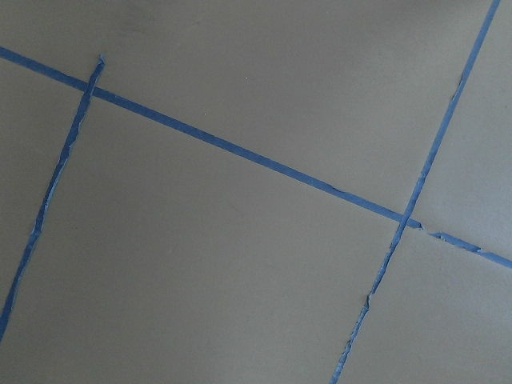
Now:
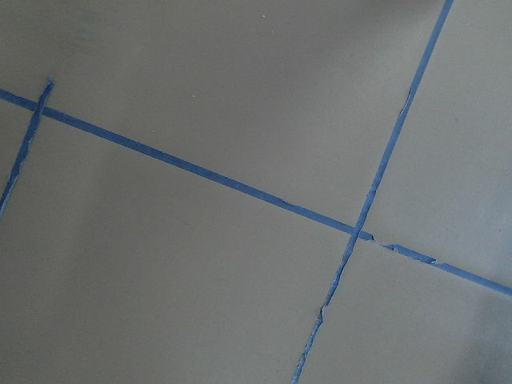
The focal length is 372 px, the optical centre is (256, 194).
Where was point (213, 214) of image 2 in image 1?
[263, 200]
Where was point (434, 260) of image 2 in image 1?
[479, 249]
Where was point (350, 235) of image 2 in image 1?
[398, 223]
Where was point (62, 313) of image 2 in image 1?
[110, 299]
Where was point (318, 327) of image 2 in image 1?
[363, 315]
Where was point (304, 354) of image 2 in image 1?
[349, 342]
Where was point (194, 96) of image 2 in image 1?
[246, 78]
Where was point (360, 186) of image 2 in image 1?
[409, 173]
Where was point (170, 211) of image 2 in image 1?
[221, 197]
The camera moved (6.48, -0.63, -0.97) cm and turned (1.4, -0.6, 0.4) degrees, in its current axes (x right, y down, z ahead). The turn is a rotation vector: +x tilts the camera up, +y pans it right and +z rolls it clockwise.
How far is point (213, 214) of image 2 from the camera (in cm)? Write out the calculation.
Match in image 1: (263, 200)
Lens distortion: small
Corrected for the turn = (263, 200) rotated by (-1.4, 0.6, -0.4) degrees = (267, 209)
Shift in x = 267 − 213 = 54 px
Pixels from centre = 267 − 256 = 11 px
Depth = (focal length × move right − pixels from centre × move ahead) ÷ shift = (372 × 6.48 − 11 × (-0.97)) ÷ 54 = (2410.56 − (-10.67)) ÷ 54 = 2421.23 ÷ 54 = 44.8 cm
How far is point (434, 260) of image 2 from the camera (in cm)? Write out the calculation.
Match in image 1: (479, 249)
Lens distortion: small
Corrected for the turn = (479, 249) rotated by (-1.4, 0.6, -0.4) degrees = (486, 257)
Shift in x = 486 − 434 = 52 px
Pixels from centre = 486 − 256 = 230 px
Depth = (focal length × move right − pixels from centre × move ahead) ÷ shift = (372 × 6.48 − 230 × (-0.97)) ÷ 52 = (2410.56 − (-223.1)) ÷ 52 = 2633.66 ÷ 52 = 50.6 cm
